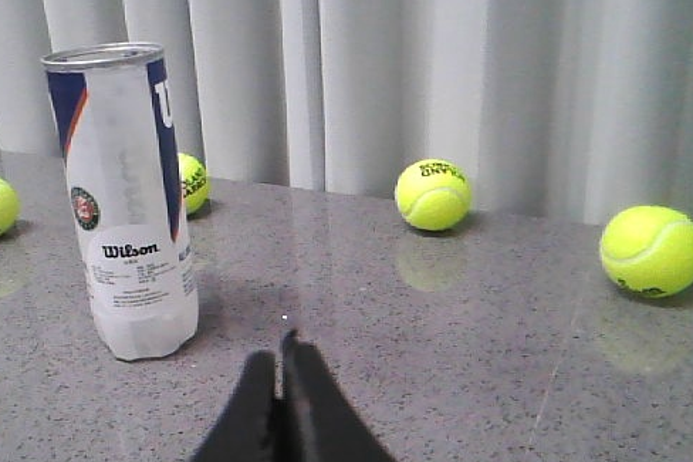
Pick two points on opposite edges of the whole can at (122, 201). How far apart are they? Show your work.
Physical size ≈ 7.1 cm
Endpoints: (72, 211), (182, 190)
Size in the image = √((182 - 72)² + (211 - 190)²) = 112 px
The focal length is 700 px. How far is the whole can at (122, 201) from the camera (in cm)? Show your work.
Distance from the camera = focal length × physical size / size in the image = 700 × 7.1 / 112 = 44.4 cm
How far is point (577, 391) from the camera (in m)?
0.425
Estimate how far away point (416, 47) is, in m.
0.700
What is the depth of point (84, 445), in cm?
41.0
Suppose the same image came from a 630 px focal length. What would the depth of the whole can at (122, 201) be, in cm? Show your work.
Distance from the camera = focal length × physical size / size in the image = 630 × 7.1 / 112 = 39.9 cm
